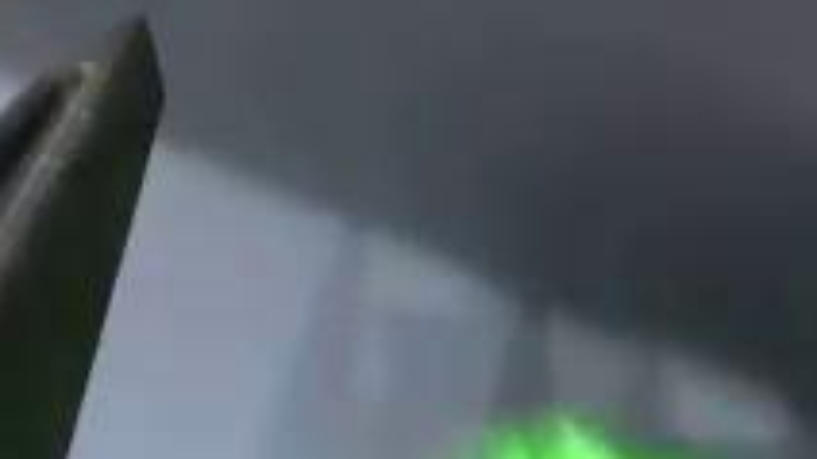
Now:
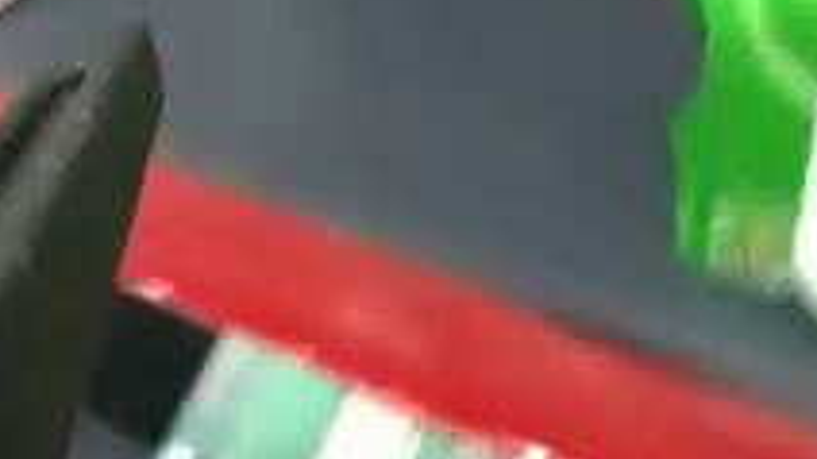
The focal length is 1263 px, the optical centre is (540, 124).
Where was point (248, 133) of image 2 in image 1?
out of view
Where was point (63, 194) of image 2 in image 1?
on the gripper
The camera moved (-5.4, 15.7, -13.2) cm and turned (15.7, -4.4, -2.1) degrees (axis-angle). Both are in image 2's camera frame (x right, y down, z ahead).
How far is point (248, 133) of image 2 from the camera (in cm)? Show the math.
In image 1: out of view, so can't triangulate
Depth by eye ≈ 36.3 cm
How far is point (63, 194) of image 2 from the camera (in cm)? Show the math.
In image 1: it moves with the camera, so can't triangulate
Depth by eye ≈ 10.2 cm
